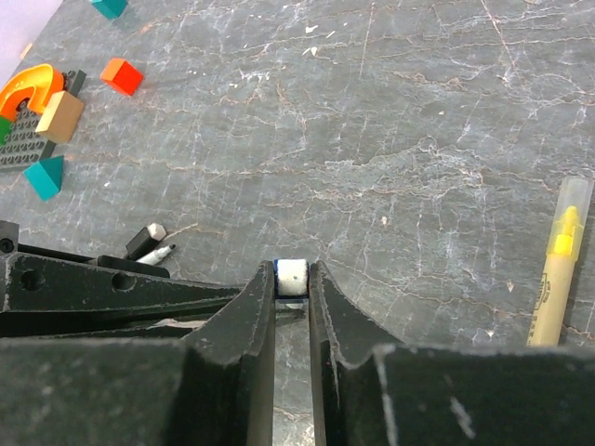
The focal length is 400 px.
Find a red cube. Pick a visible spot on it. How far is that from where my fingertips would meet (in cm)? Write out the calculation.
Where the fingertips would meet: at (293, 269), depth ~ 15.0 cm
Red cube: at (121, 75), depth ~ 39.4 cm
Ahead = object depth - fingertip depth = 39.4 - 15.0 = 24.4 cm
Right of the fingertips ~ -17.2 cm
Down from the fingertips ~ -16.3 cm
Total distance = sqrt(ahead**2 + right**2 + down**2) = sqrt(24.4**2 + (-17.2)**2 + (-16.3)**2) = 34.0 cm
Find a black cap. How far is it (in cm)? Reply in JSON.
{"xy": [145, 239], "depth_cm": 29.9}
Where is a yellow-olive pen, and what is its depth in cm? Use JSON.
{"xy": [559, 265], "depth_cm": 17.3}
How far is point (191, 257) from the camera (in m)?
0.287
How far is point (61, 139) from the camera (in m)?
0.431
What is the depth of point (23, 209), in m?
0.423
